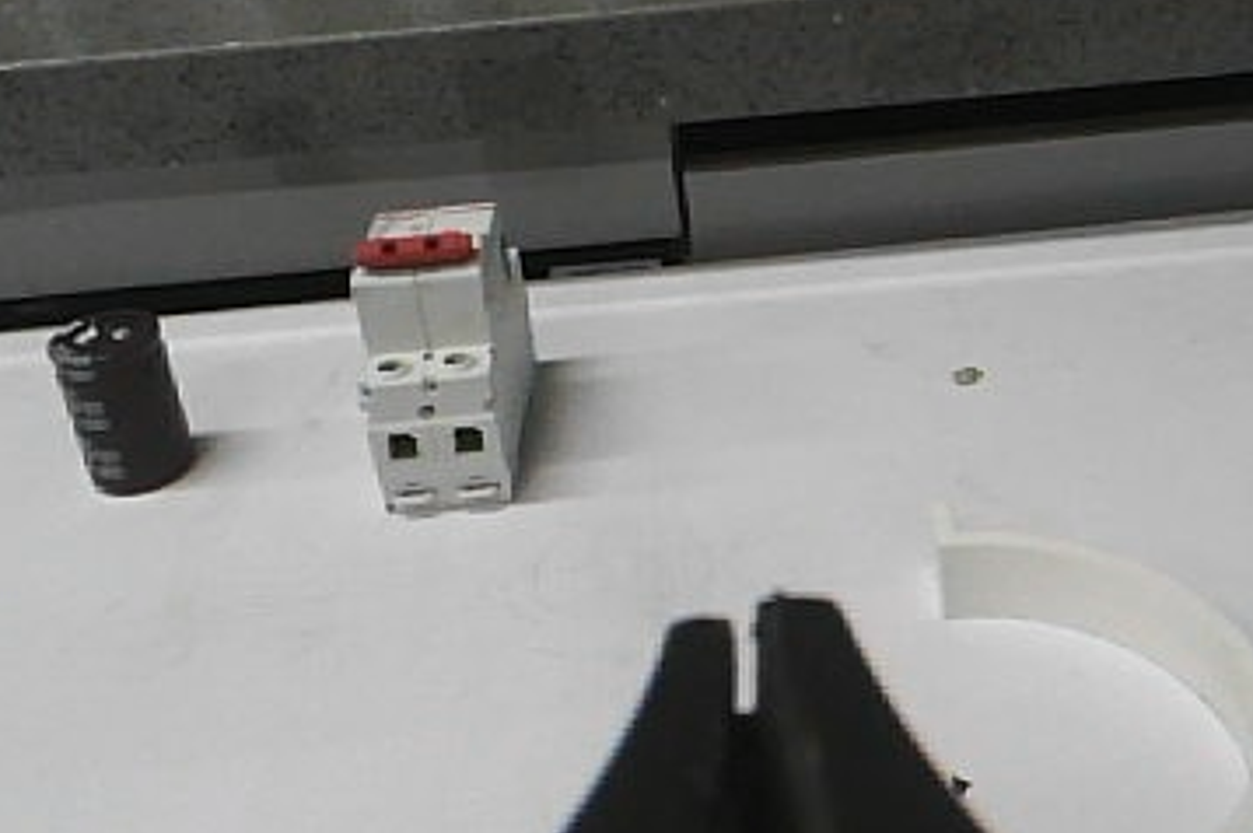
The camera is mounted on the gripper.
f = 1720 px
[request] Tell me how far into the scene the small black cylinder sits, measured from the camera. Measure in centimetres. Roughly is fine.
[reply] 48 cm
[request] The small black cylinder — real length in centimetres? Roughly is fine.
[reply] 5 cm
